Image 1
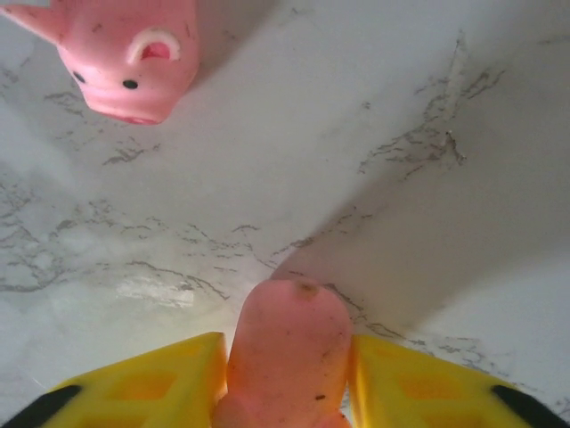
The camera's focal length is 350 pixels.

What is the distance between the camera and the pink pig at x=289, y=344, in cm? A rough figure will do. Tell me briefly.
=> Looks like 8 cm.
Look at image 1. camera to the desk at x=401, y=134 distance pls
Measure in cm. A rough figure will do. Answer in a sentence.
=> It's roughly 9 cm from the lens.
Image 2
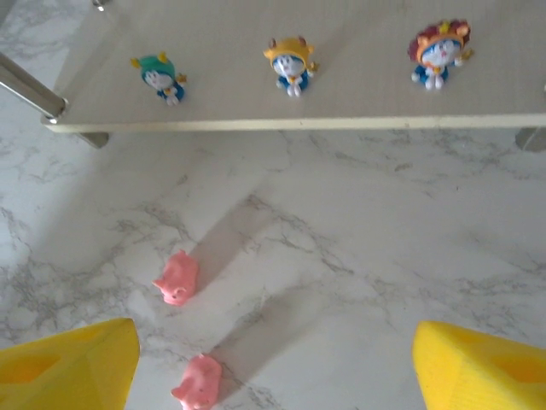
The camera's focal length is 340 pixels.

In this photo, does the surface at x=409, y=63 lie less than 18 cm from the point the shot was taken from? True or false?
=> false
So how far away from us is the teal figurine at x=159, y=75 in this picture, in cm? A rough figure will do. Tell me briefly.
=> About 29 cm from the camera.
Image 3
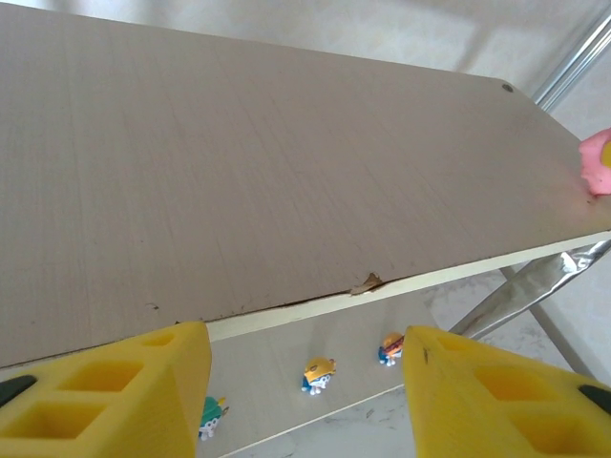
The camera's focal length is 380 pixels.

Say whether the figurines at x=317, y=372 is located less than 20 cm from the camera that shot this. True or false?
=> false
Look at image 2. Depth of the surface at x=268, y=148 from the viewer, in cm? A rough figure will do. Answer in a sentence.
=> The depth is 35 cm.
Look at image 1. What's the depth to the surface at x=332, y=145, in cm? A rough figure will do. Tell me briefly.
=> 9 cm, roughly.
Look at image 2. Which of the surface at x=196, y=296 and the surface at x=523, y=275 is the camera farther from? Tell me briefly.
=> Looks like the surface at x=196, y=296.
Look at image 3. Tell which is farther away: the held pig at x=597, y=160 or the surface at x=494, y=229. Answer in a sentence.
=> The held pig at x=597, y=160 sits farther back.
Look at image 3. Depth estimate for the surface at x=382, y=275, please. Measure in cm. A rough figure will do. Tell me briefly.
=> 15 cm from the camera.
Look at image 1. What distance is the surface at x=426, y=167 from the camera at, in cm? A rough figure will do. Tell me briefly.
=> Looks like 9 cm.
